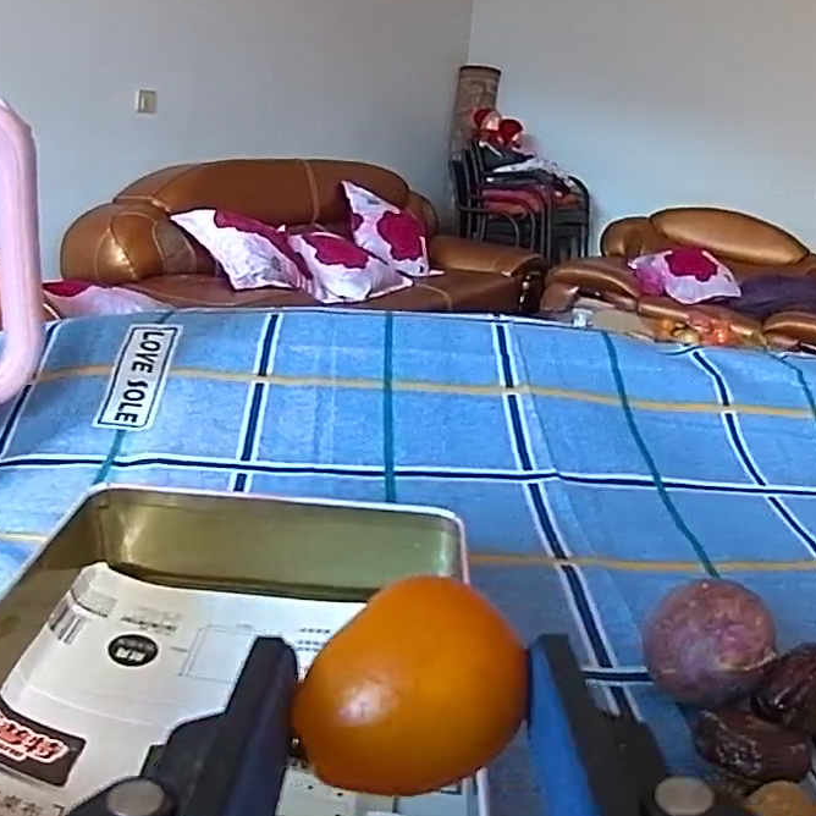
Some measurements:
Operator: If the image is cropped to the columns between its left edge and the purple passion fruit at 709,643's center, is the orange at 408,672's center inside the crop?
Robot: yes
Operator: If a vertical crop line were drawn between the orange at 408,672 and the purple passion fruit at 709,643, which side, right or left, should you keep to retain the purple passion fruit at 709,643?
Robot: right
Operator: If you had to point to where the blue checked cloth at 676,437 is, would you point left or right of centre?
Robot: right
